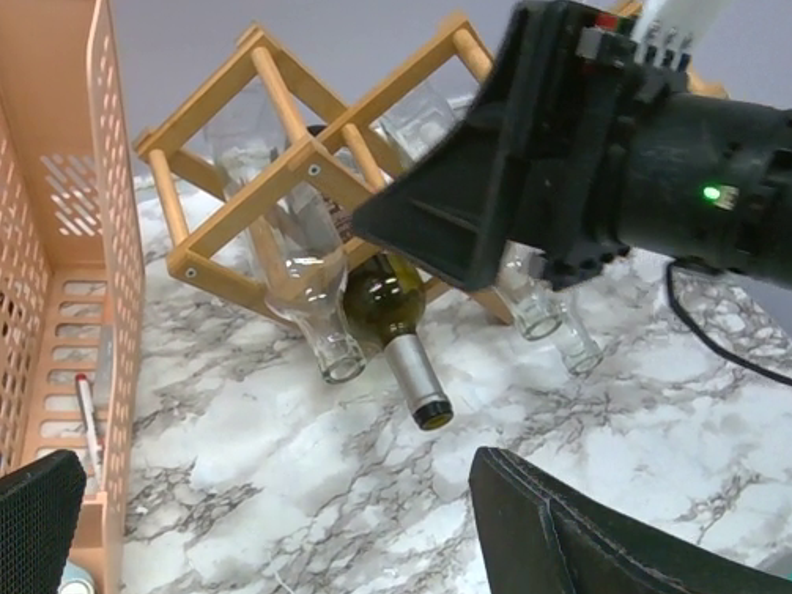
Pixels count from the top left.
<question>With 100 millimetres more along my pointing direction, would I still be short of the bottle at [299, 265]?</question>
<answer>yes</answer>
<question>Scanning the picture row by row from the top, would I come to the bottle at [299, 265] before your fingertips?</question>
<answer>yes</answer>
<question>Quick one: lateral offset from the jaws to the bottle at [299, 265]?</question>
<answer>4 millimetres to the right</answer>
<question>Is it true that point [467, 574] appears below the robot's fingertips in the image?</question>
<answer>yes</answer>
